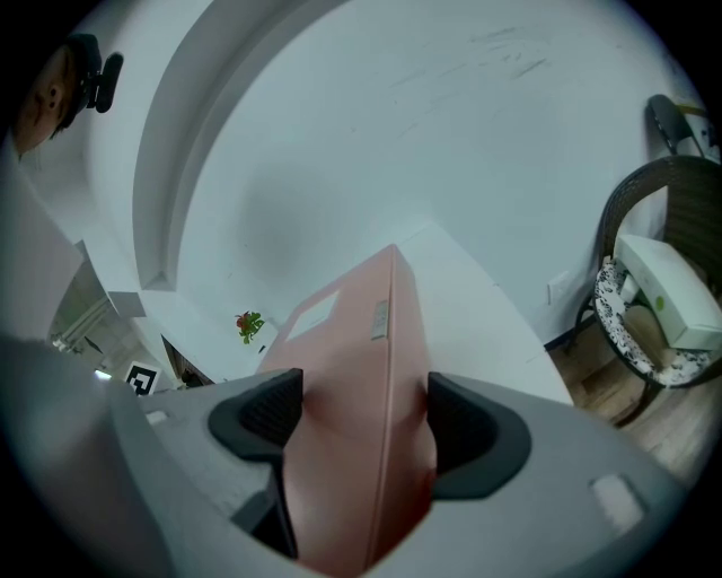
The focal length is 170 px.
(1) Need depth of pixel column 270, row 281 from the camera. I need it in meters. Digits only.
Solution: 0.535
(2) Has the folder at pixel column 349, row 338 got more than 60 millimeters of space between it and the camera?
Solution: yes
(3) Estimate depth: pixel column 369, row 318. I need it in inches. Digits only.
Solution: 4.5
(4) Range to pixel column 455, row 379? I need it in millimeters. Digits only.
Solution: 70
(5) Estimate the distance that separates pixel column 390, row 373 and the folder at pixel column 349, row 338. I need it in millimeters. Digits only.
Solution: 42
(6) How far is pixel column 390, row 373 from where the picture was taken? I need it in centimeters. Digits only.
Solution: 7.7
